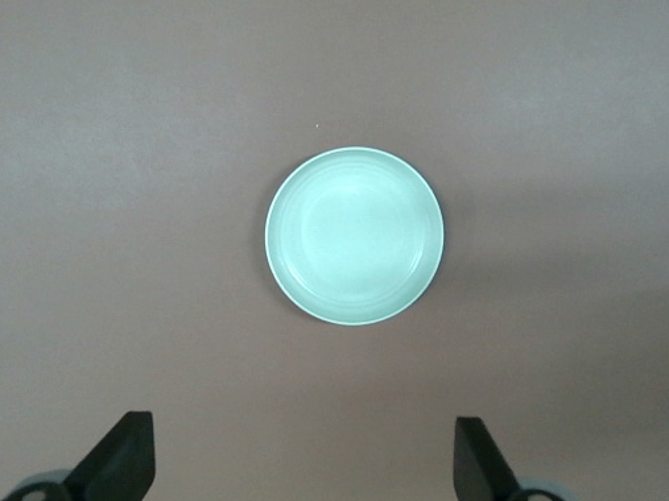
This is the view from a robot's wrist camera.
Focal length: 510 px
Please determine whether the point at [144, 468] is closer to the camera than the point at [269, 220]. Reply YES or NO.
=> YES
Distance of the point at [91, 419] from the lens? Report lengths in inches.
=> 22.7 in
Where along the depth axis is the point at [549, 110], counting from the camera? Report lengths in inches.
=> 20.3 in
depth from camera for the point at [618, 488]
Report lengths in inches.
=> 22.7 in
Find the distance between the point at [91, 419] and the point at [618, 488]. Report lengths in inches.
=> 23.7 in
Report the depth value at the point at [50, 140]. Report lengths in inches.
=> 20.6 in
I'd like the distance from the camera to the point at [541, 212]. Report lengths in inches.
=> 20.9 in
